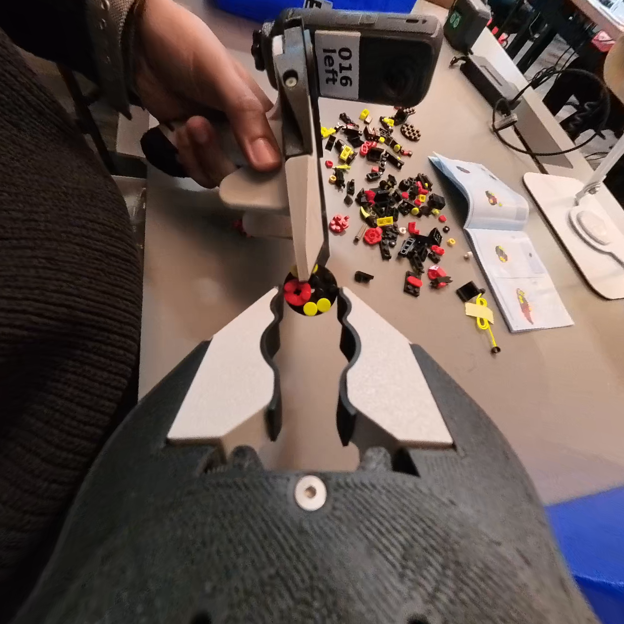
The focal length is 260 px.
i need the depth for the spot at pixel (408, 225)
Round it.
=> 29 centimeters.
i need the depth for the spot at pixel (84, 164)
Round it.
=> 16 centimeters.
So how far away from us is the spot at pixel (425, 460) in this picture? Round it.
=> 6 centimeters.
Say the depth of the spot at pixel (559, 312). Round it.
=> 31 centimeters.
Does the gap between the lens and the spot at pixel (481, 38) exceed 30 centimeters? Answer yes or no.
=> Yes.
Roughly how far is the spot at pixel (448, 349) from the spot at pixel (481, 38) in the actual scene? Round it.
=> 85 centimeters.
